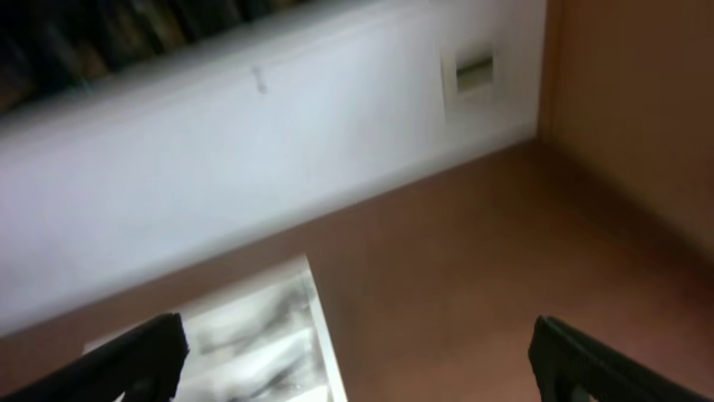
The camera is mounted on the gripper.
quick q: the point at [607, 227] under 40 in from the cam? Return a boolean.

true

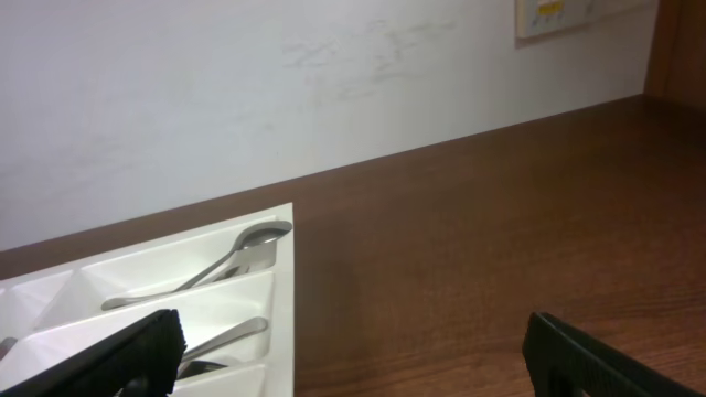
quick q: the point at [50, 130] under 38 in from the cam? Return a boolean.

true

